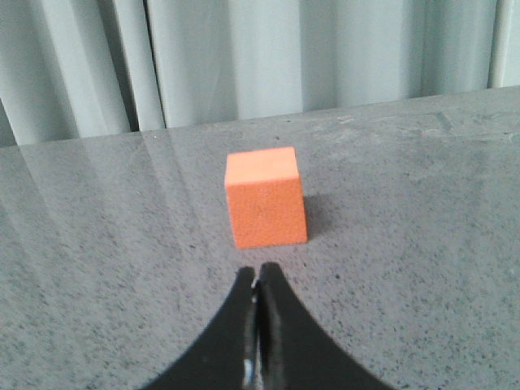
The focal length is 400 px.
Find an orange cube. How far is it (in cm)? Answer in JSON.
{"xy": [264, 191], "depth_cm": 30.7}
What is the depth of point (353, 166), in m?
0.46
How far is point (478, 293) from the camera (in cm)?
26.2
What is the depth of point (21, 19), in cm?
62.8
